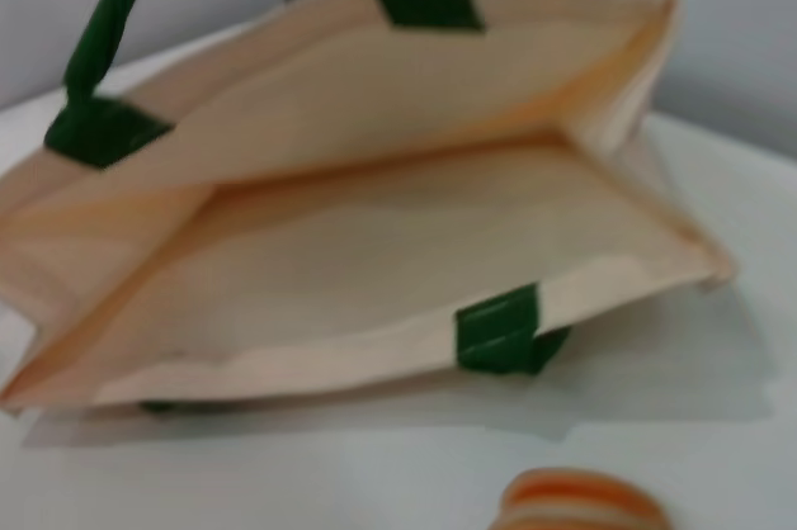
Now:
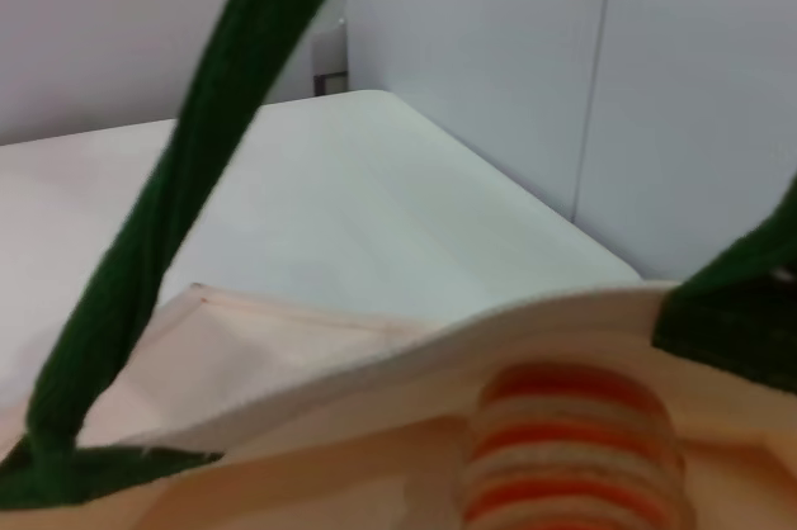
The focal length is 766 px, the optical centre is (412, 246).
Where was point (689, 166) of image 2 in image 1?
out of view
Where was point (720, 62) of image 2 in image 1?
out of view
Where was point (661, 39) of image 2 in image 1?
out of view
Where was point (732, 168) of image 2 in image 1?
out of view
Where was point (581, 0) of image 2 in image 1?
out of view
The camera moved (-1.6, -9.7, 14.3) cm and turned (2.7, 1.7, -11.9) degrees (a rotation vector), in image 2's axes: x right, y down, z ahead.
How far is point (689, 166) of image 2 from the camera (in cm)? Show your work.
Match in image 1: out of view, so can't triangulate
Estimated depth: about 44.4 cm
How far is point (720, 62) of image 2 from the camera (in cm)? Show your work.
Match in image 1: out of view, so can't triangulate
Estimated depth: about 40.8 cm
